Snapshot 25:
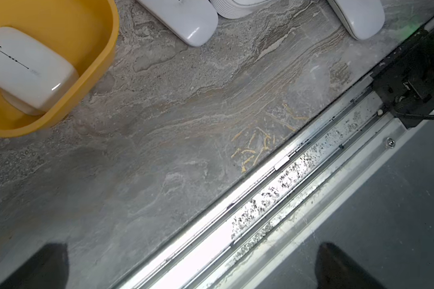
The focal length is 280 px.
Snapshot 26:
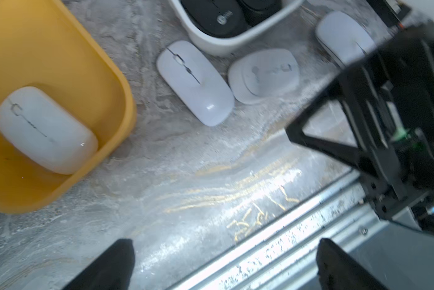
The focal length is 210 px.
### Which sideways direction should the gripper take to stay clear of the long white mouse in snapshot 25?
right

